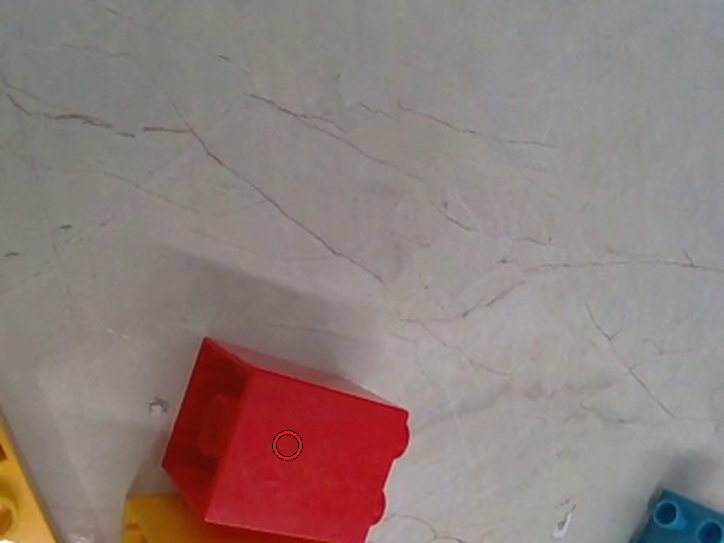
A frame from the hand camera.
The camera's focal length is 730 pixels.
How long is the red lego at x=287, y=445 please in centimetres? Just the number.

4.9

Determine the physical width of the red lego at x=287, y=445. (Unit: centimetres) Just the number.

3.2

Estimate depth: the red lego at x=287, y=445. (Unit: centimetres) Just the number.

14.3

